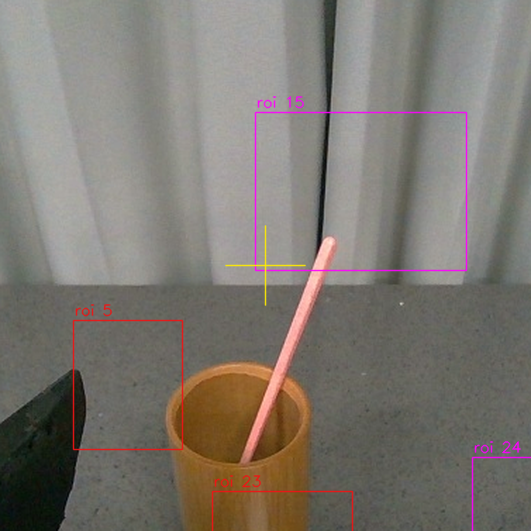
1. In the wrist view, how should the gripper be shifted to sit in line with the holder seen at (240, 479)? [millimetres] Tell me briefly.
18 mm left and 167 mm down, then it's aligned.
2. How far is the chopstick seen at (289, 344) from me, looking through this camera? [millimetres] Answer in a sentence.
I'd say 323 mm.
